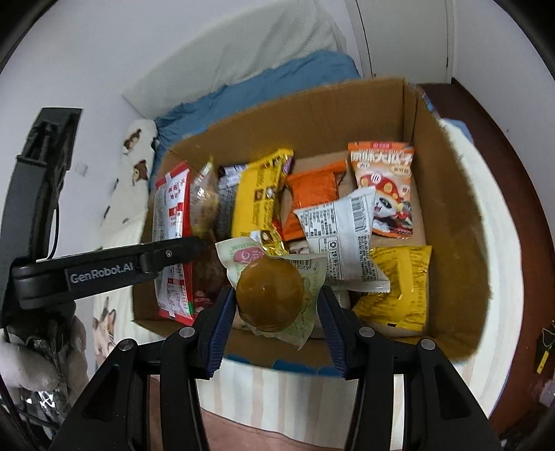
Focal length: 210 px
- What's the camera depth reading for the round amber-brown snack at (270, 298) in centimeters? Reply in plain English.
- 10.4 cm.
- Estimate how far the round amber-brown snack at (270, 298) lies from point (215, 99) in the physical scene. Answer in centimeters. Reply in plain English.
- approx 154.0 cm
- Is the open cardboard box at (451, 222) more than 30 cm from where the picture was taken?
- no
- How much farther into the scene does point (213, 105) lie than point (312, 382) in centimeters? Reply in plain English.
- By about 100.0 cm.
- Which has the lower depth value, point (378, 343) or point (450, 231)? Reply in plain English.
- Point (378, 343) is nearer.
- Looking at this photo, what's the depth of point (247, 183) in centimeters? Reply in plain English.
- About 29.3 cm from the camera.
- Looking at this photo, what's the depth of point (215, 99) in centimeters? Reply in plain English.
- Depth: 123.3 cm.
